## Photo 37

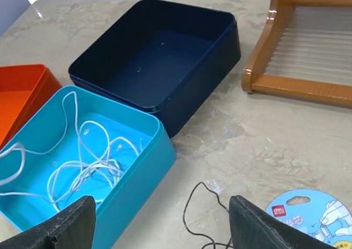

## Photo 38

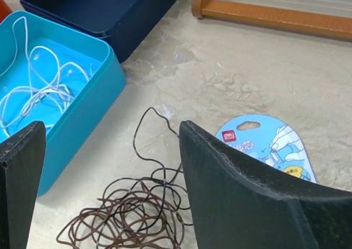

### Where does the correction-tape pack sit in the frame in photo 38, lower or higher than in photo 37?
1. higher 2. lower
1. higher

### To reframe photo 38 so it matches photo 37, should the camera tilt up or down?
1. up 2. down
1. up

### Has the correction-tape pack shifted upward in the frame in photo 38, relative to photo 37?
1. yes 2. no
1. yes

